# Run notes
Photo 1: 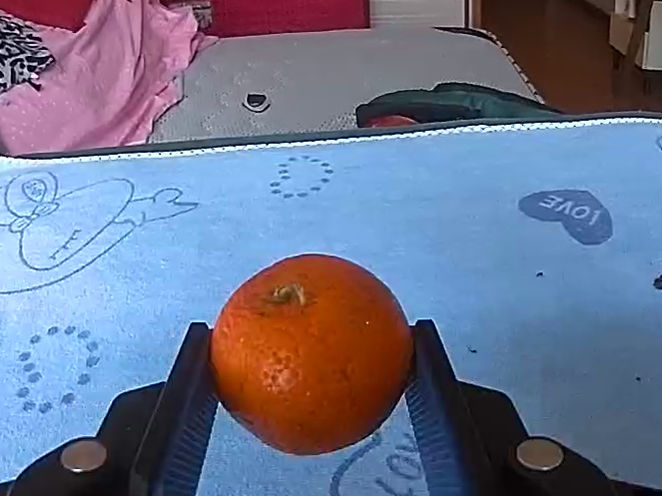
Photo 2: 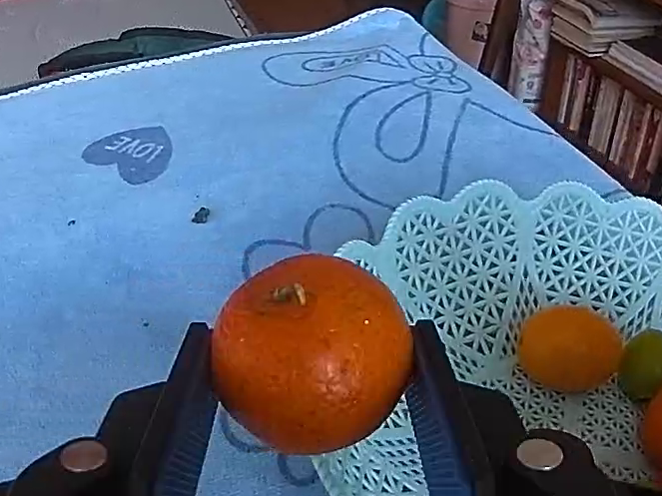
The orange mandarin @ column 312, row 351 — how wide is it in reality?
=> Around 36 mm.
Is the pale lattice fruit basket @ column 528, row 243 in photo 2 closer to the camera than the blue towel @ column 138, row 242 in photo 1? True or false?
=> True.
